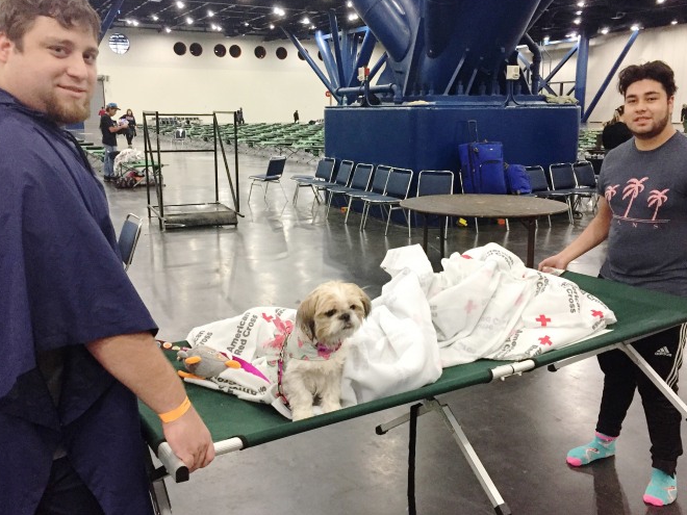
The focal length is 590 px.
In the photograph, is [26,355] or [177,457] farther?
[177,457]

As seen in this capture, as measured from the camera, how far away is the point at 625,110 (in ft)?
6.79

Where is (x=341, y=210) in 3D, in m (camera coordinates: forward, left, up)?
(9.25, 0.02, 0.74)

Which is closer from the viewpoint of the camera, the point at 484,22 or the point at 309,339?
the point at 309,339

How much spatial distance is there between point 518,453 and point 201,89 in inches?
1153

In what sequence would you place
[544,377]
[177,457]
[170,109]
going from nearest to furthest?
1. [177,457]
2. [544,377]
3. [170,109]

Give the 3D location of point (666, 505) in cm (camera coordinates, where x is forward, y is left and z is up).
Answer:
(225, -124, -95)

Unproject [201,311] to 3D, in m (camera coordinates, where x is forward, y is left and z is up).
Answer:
(4.55, 1.10, -0.42)

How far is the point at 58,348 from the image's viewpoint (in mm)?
1024

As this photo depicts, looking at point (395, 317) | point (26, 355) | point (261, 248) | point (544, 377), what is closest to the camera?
point (26, 355)

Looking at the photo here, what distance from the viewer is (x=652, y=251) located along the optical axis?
2.21m

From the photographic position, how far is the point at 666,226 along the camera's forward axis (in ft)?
6.94

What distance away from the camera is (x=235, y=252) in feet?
21.2

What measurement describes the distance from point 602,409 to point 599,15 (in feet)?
69.8

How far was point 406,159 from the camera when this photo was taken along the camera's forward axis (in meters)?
7.86

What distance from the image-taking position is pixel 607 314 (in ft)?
7.04

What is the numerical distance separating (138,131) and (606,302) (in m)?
29.0

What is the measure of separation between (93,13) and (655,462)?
240 cm

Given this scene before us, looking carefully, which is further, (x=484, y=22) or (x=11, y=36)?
(x=484, y=22)

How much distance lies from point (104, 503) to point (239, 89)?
1216 inches

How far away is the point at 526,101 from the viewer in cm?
858

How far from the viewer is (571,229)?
299 inches

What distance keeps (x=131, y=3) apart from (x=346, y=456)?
881 inches
